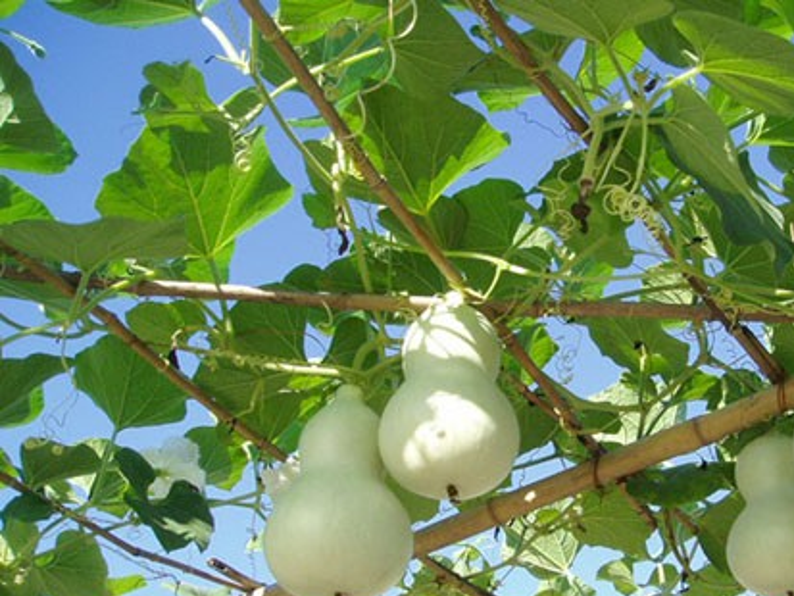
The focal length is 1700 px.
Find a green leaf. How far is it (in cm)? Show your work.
Location: (197, 185)
Endpoints: (104, 181), (289, 189)
Apparent size = sqrt((289 - 104)**2 + (189 - 181)**2) = 185 px
Actual size ~ 20.2 cm
Distance = focal length * actual size / apparent size = 1700 * 20.2 / 185 = 185.6 cm
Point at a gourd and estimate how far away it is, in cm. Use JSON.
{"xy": [339, 514], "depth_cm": 160.7}
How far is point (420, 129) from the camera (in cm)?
178.1
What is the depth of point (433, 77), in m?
1.74
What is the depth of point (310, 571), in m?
1.59
